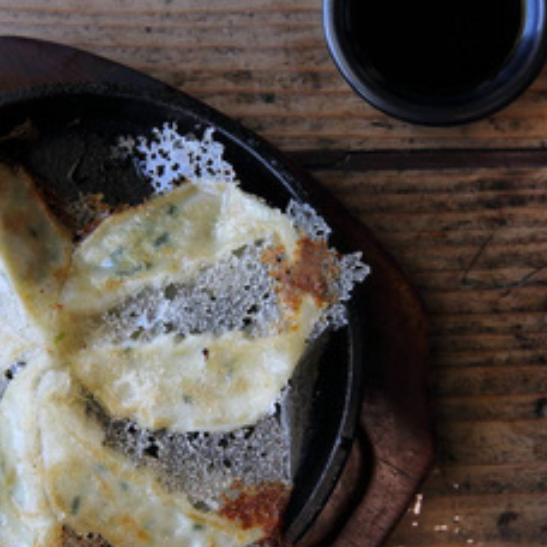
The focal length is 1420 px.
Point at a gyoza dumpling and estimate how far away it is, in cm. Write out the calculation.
Position in the image: (224, 308)
Edges: (75, 373), (322, 243)
Size in pixels = sqrt((322 - 75)^2 + (373 - 243)^2) = 279 px
Real size ≈ 7.9 cm
Depth = focal length * real size / size in pixels = 1420 * 7.9 / 279 = 40.2 cm
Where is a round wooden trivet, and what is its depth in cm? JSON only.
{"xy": [377, 296], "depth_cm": 43.9}
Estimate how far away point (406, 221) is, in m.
0.452
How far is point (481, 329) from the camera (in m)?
0.454
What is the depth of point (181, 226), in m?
0.406
